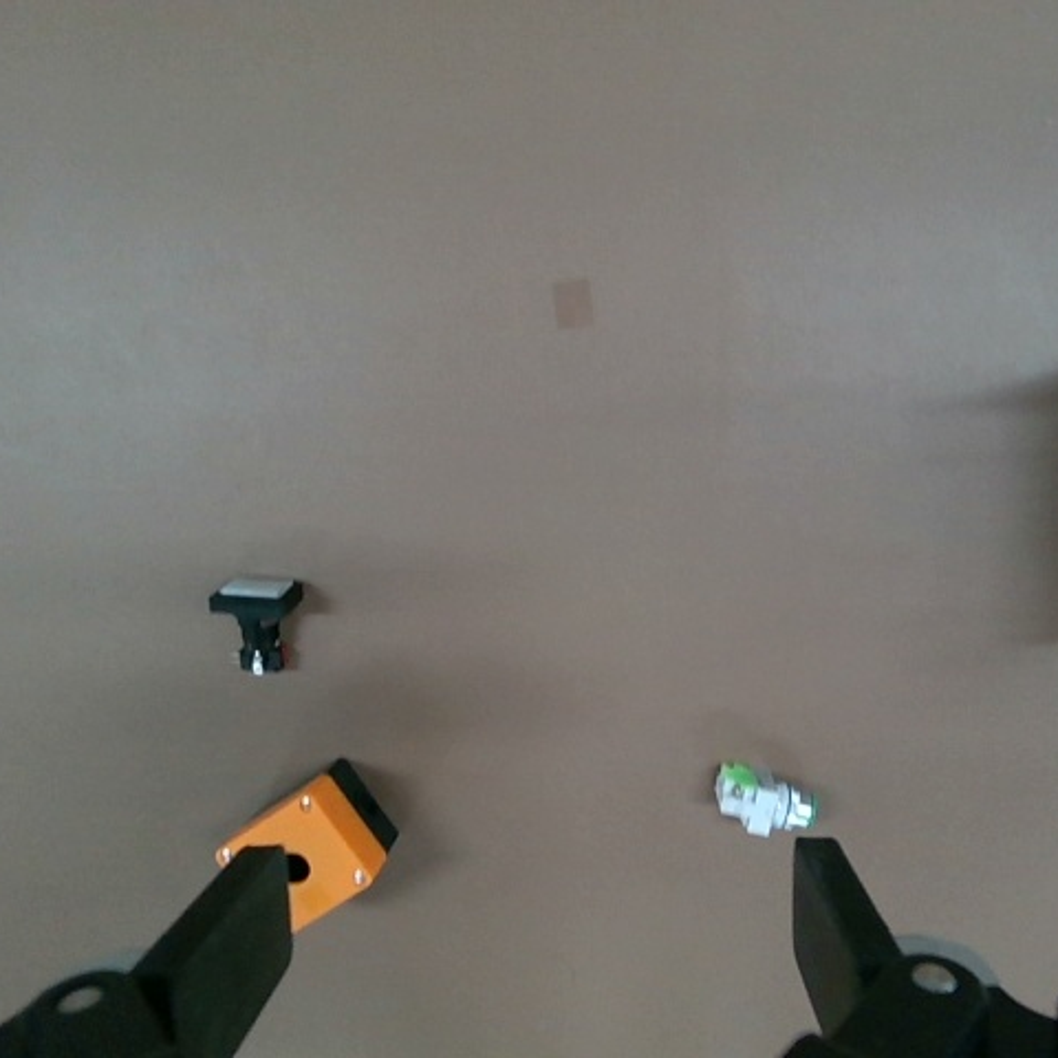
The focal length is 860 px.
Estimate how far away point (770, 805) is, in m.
0.544
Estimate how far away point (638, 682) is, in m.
0.574
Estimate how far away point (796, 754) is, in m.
0.575
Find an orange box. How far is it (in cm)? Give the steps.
Pixel: (336, 832)
Edges: (277, 803), (347, 900)
Apparent span = √((347 - 277)² + (900 - 803)²) = 120 px
Actual span ≈ 7.6 cm
Distance = focal length · actual span / apparent span = 860 · 7.6 / 120 = 54.5 cm
